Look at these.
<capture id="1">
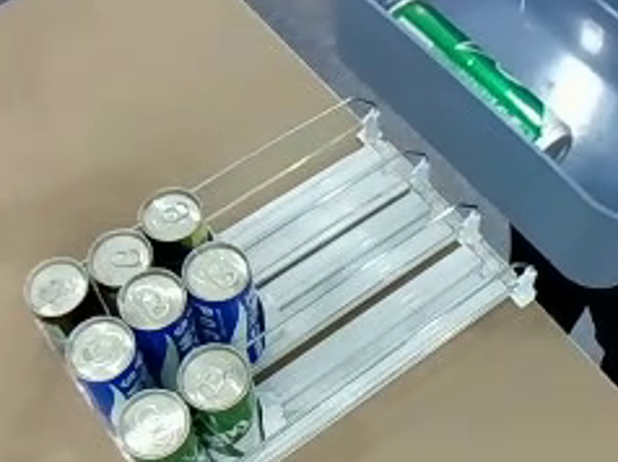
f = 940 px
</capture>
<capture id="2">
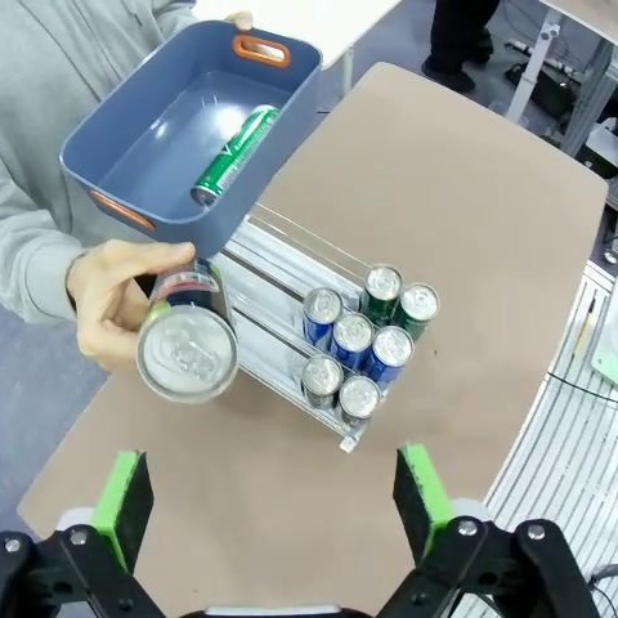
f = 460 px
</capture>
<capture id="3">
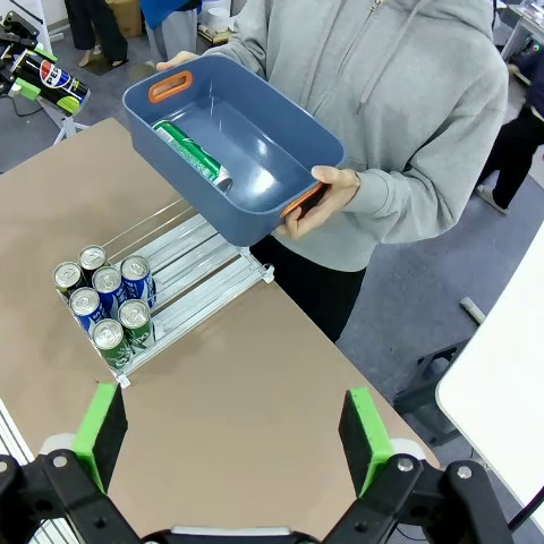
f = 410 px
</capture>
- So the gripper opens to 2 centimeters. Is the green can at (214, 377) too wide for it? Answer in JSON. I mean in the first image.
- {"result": true}
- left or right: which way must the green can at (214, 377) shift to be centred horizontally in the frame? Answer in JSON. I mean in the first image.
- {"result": "right"}
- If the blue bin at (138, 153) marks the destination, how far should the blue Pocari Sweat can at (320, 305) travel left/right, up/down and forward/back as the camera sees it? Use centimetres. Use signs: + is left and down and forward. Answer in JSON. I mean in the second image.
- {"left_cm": 23.1, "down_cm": -19.1, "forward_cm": -4.9}
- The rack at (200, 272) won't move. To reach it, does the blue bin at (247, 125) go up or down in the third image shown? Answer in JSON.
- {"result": "down"}
